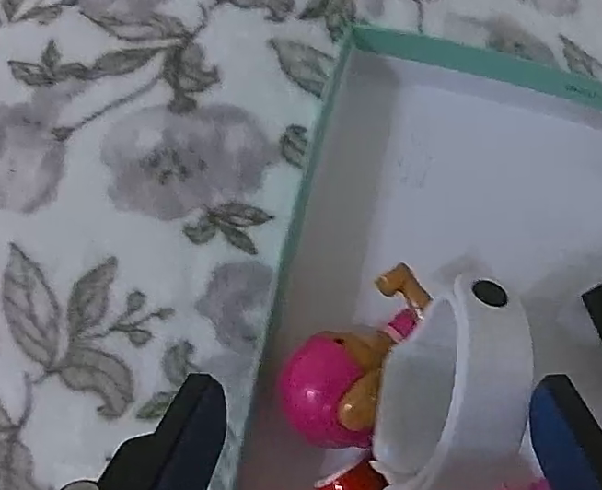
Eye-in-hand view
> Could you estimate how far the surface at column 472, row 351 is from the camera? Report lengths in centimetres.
12.6
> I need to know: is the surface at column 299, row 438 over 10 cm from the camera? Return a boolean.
True
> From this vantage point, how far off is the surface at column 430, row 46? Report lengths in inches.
9.1
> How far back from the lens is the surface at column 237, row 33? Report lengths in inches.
10.5
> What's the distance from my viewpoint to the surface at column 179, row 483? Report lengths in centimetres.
9.0
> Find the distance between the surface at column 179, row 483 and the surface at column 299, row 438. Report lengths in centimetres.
11.1
